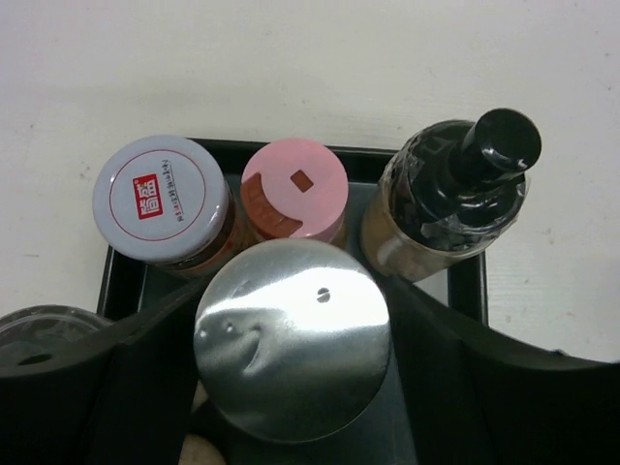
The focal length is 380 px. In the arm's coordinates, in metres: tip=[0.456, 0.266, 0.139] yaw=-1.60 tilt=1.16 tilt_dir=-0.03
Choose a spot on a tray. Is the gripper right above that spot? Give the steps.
Tray: at (378, 440)
Spot straight below the gripper: (298, 285)
Error right in the image: about 0.045 m
Error up in the image: about -0.080 m
Image right, in the arm's axes = (cos(yaw), sin(yaw)) = (cos(-1.60), sin(-1.60)) = (-0.029, -1.000)
Image up, in the arm's axes = (-sin(yaw), cos(yaw)) = (1.000, -0.029)
Move = error right * image right + error up * image up = 0.045 * (-0.029, -1.000) + (-0.080) * (1.000, -0.029) = (-0.081, -0.043) m
Target = tip + move = (0.456, 0.266) + (-0.081, -0.043) = (0.375, 0.223) m
Length of the move = sqrt((-0.081)^2 + (-0.043)^2) = 0.092 m
Lined up (within 0.02 m)? 0.092 >= 0.02, so no
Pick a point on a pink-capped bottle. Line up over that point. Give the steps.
Pink-capped bottle: at (294, 179)
Spot straight below the gripper: (298, 285)
Error right in the image: about -0.002 m
Error up in the image: about 0.046 m
Image right, in the arm's axes = (cos(yaw), sin(yaw)) = (cos(-1.60), sin(-1.60)) = (-0.029, -1.000)
Image up, in the arm's axes = (-sin(yaw), cos(yaw)) = (1.000, -0.029)
Move = error right * image right + error up * image up = -0.002 * (-0.029, -1.000) + 0.046 * (1.000, -0.029) = (0.046, 0.001) m
Target = tip + move = (0.456, 0.266) + (0.046, 0.001) = (0.502, 0.267) m
Length of the move = sqrt(0.046^2 + 0.001^2) = 0.046 m
Already lined up (within 0.02 m)? 0.046 >= 0.02, so no
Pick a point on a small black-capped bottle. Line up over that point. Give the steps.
Small black-capped bottle: at (452, 189)
Spot straight below the gripper: (298, 285)
Error right in the image: about 0.062 m
Error up in the image: about 0.037 m
Image right, in the arm's axes = (cos(yaw), sin(yaw)) = (cos(-1.60), sin(-1.60)) = (-0.029, -1.000)
Image up, in the arm's axes = (-sin(yaw), cos(yaw)) = (1.000, -0.029)
Move = error right * image right + error up * image up = 0.062 * (-0.029, -1.000) + 0.037 * (1.000, -0.029) = (0.035, -0.063) m
Target = tip + move = (0.456, 0.266) + (0.035, -0.063) = (0.491, 0.203) m
Length of the move = sqrt(0.035^2 + (-0.063)^2) = 0.072 m
Already lined up (within 0.02 m)? 0.072 >= 0.02, so no
